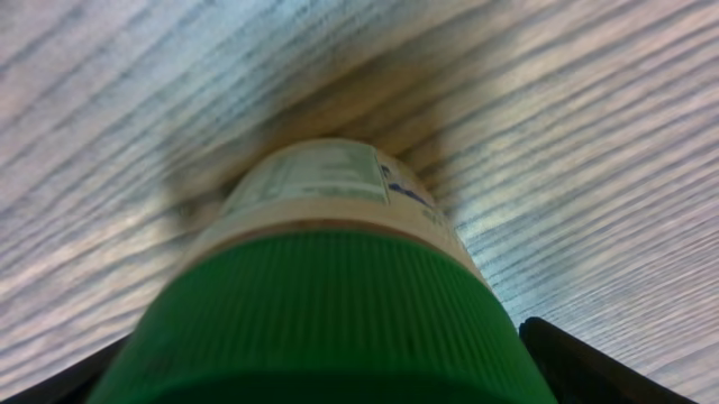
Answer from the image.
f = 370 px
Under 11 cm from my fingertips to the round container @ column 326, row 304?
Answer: Yes
